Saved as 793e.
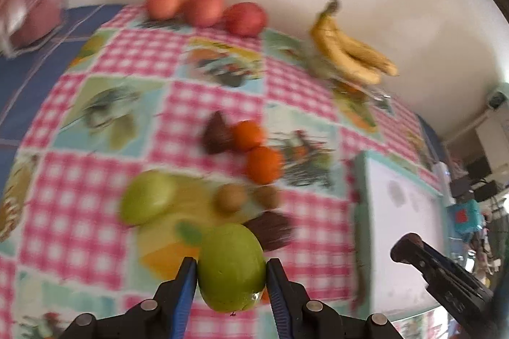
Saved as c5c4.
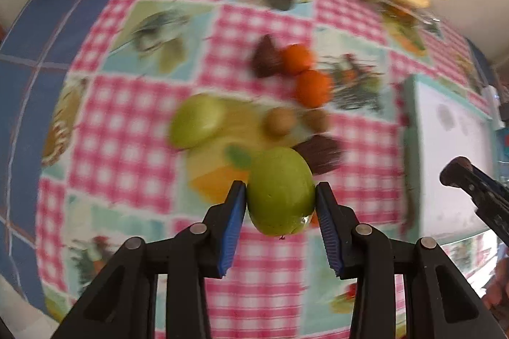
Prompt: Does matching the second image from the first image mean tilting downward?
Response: yes

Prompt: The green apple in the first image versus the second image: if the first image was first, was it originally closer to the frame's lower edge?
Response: yes

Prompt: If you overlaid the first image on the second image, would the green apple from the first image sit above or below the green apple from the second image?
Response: below

